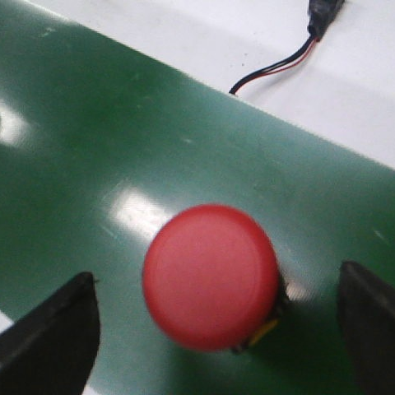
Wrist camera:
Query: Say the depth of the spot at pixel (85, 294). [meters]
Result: Around 0.103 m
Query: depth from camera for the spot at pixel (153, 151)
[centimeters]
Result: Around 20.3 cm
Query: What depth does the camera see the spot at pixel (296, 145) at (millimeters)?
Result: Around 189 mm
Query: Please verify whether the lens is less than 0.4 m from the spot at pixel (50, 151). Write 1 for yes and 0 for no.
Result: 1
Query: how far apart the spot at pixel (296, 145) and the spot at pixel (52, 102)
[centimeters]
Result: Around 13.3 cm
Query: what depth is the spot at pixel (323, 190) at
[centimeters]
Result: Around 18.0 cm
